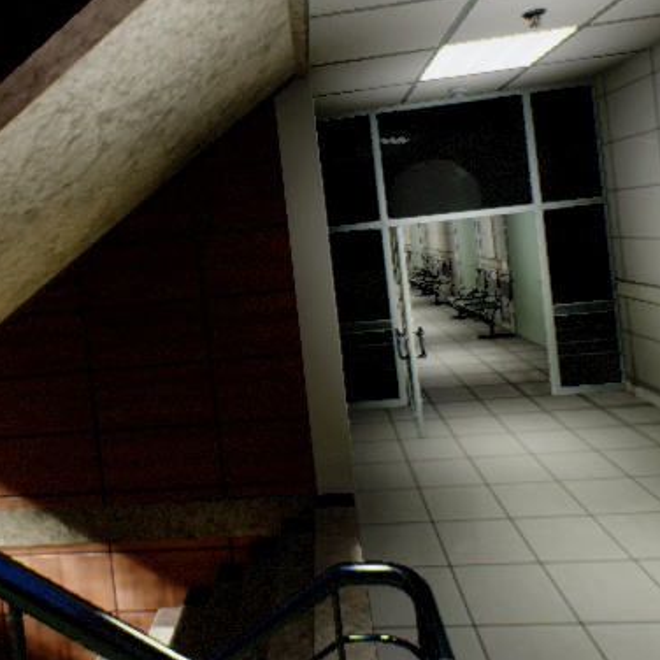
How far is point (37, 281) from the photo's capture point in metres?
3.88

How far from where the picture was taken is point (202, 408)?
4.53 m

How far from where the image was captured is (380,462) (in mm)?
5176

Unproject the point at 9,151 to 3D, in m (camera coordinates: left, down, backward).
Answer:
(1.24, -0.68, -1.94)

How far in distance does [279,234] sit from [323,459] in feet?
5.81

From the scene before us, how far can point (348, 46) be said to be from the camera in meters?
3.73

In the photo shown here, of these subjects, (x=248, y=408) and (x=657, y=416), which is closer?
(x=248, y=408)

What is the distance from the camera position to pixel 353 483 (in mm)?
4636

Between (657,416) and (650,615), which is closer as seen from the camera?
(650,615)

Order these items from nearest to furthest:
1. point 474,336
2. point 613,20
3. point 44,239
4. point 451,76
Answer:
point 44,239 → point 613,20 → point 451,76 → point 474,336

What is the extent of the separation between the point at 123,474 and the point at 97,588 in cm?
99

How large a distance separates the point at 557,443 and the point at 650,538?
149 centimetres

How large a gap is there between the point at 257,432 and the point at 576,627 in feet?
7.58

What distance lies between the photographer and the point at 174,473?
4621mm

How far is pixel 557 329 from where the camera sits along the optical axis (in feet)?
21.4

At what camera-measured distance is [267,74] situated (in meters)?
3.44

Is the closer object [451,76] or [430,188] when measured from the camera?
[451,76]

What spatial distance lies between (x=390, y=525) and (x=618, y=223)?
403 cm

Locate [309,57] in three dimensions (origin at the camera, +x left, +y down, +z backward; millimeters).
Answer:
(144, -1975, -3832)

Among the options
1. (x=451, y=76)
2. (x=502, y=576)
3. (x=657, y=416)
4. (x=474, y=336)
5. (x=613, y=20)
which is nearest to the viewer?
(x=502, y=576)

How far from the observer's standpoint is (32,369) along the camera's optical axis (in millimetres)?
4433

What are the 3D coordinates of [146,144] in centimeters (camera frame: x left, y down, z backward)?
(105, -106, -297)

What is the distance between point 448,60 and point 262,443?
11.2 feet
